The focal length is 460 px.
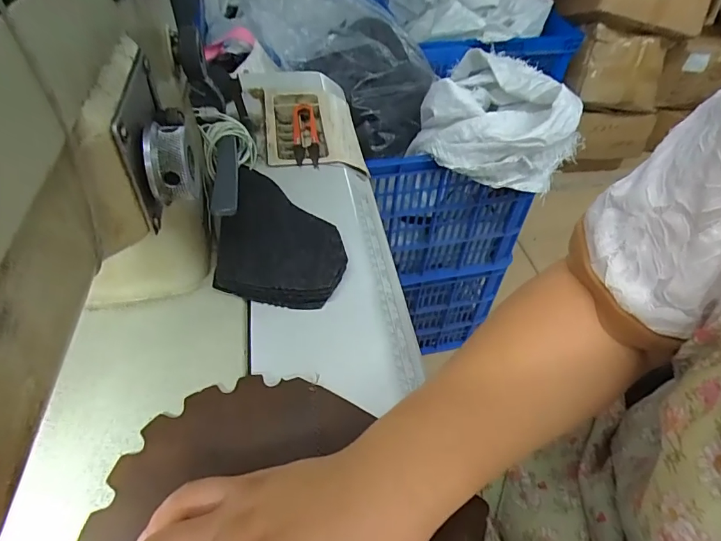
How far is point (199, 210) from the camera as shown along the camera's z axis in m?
0.361

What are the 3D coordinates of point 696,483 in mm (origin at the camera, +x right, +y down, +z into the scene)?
(134, 85, 186)

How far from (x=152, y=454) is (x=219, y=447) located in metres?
0.039

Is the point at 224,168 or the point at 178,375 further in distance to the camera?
the point at 224,168

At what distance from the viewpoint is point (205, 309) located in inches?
13.43

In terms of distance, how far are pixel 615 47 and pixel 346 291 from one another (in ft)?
4.700

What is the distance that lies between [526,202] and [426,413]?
0.696 metres

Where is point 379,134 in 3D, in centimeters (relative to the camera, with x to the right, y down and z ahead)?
(3.0, -21.7, 74.4)

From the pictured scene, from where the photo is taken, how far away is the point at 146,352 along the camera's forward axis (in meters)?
0.315

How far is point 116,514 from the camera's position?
243mm

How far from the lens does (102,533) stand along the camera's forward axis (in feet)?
0.778

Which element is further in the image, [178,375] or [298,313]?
[298,313]

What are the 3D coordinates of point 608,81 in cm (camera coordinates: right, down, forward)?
(74.9, -57.0, 140.1)

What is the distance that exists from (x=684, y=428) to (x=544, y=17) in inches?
56.46

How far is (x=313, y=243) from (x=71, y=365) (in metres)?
0.183

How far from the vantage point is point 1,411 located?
0.134 metres

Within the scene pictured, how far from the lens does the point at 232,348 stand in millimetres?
317

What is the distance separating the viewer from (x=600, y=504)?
1.130ft

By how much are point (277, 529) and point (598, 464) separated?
0.983ft

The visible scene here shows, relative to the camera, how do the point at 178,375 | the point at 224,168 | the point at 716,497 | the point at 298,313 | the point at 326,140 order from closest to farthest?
the point at 716,497, the point at 178,375, the point at 298,313, the point at 224,168, the point at 326,140

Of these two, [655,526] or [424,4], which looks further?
[424,4]

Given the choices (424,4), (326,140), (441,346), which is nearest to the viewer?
(326,140)

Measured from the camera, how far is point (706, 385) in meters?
0.205
